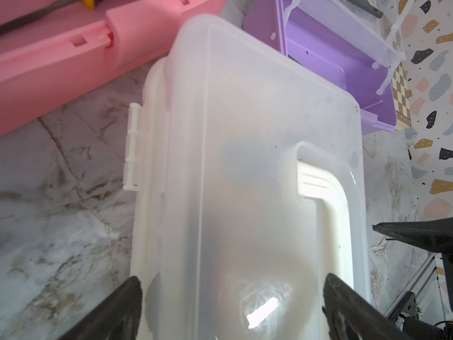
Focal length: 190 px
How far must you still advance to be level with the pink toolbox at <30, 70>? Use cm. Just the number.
4.3
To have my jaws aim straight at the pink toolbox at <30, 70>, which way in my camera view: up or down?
up
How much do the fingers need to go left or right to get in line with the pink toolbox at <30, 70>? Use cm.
9.8 left
